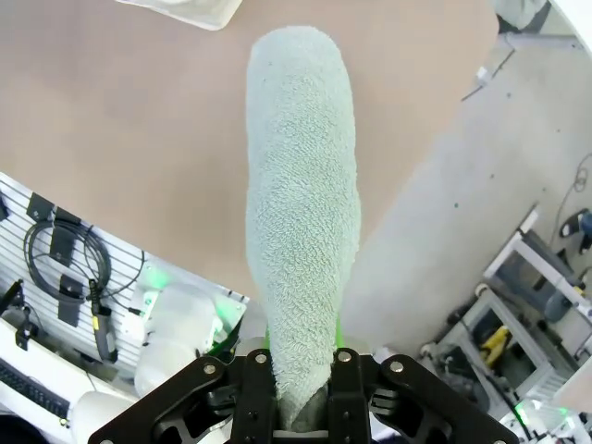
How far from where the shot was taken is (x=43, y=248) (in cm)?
61.9

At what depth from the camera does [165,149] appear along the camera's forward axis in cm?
42.4

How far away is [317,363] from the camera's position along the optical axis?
100 millimetres

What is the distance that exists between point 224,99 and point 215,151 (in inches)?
2.76

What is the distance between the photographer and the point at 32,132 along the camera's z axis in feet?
1.27

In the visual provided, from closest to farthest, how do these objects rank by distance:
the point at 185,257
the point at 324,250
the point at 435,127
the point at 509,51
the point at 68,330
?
the point at 324,250
the point at 435,127
the point at 185,257
the point at 68,330
the point at 509,51

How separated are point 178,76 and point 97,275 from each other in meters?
0.50

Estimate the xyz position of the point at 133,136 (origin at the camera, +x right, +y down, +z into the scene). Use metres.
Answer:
(-0.222, -0.126, 0.411)

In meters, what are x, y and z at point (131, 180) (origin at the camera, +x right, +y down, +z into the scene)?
(-0.235, -0.069, 0.439)

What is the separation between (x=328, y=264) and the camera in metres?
0.12

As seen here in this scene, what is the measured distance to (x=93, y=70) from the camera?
0.36 metres

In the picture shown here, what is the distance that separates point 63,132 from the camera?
1.300ft

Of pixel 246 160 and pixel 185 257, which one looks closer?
pixel 246 160

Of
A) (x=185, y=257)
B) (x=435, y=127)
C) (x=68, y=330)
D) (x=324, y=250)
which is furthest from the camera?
(x=68, y=330)

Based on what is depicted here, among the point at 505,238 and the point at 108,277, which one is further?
the point at 505,238

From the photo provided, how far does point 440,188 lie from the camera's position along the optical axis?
146.9 cm

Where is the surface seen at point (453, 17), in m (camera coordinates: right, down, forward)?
(0.218, -0.294, 0.365)

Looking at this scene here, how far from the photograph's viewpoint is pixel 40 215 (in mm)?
576

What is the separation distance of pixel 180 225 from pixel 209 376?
407mm

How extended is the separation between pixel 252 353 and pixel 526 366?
2237mm

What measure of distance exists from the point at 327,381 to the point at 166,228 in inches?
16.92

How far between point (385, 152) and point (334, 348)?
387 millimetres

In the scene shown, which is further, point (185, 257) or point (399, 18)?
point (185, 257)
